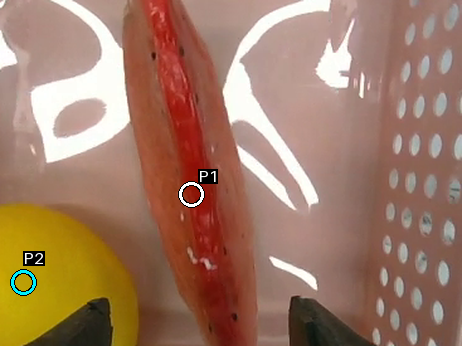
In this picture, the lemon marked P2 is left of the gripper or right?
left
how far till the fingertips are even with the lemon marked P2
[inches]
0.9
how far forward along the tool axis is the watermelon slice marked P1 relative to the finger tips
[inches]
1.9
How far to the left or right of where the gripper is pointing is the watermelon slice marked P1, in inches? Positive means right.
-0.2
